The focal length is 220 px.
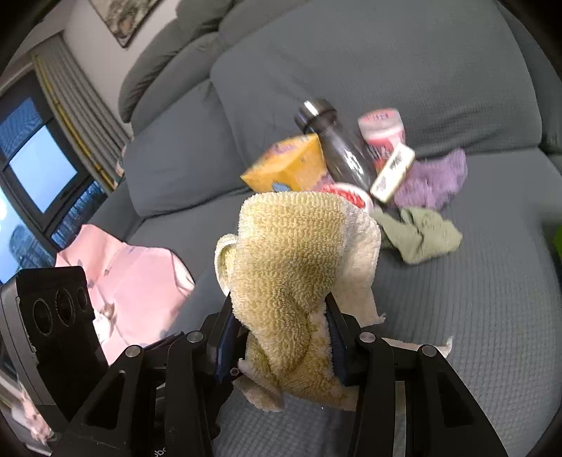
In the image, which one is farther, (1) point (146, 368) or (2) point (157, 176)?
(2) point (157, 176)

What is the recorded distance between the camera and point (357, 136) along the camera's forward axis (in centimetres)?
27.2

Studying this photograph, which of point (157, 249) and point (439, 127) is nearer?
point (439, 127)

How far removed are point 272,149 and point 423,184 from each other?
0.22m

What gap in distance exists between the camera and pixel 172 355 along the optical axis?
6.2 cm

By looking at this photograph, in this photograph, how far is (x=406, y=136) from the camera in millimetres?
266

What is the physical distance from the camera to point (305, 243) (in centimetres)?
9.3

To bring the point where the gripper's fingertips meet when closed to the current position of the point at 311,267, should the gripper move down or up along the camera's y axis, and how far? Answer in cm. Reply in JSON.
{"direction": "up", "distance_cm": 2.4}

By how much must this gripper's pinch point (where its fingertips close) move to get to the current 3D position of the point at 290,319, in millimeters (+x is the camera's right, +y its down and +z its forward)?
(4, -3, -43)

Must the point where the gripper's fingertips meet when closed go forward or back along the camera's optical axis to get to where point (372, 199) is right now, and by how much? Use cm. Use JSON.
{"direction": "forward", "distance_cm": 10.6}

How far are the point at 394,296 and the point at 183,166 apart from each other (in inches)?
22.46

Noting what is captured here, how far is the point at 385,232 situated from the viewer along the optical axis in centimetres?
17.7

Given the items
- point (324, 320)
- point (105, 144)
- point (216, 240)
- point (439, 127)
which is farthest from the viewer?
point (105, 144)

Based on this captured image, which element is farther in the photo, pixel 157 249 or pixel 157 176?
pixel 157 176

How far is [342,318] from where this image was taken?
0.286 feet

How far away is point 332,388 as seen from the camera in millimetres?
77

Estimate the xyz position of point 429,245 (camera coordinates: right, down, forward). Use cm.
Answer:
(12.8, 0.5, 15.2)

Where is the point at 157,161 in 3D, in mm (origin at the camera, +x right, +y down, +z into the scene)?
(-390, -249, 585)

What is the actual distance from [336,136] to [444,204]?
0.574 feet

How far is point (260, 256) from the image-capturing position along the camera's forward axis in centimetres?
9.1

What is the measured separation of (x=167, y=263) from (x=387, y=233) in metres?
0.42

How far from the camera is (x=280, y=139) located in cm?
38.8

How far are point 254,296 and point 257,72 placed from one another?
1.389 feet

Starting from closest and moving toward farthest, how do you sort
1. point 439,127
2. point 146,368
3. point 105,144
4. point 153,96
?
point 146,368, point 439,127, point 153,96, point 105,144

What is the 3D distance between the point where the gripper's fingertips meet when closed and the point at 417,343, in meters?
0.12

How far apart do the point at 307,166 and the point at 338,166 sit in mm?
53

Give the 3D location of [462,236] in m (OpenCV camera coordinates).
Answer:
(0.197, -0.003, 0.170)
